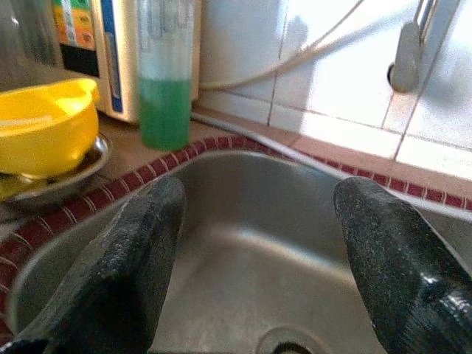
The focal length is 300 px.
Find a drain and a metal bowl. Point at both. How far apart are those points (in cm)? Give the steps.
Drain: pixel (287, 339), depth ≈ 33.7 cm
Metal bowl: pixel (61, 186), depth ≈ 21.9 cm
Offset in the image plane ≈ 26.1 cm
Depth offset = 33.7 - 21.9 = 11.8 cm
Distance = √(offset in the image plane² + depth offset²) = √(26.1² + 11.8²) = 28.6 cm
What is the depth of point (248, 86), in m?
0.47
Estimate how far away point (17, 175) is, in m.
0.25
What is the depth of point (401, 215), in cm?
7.1
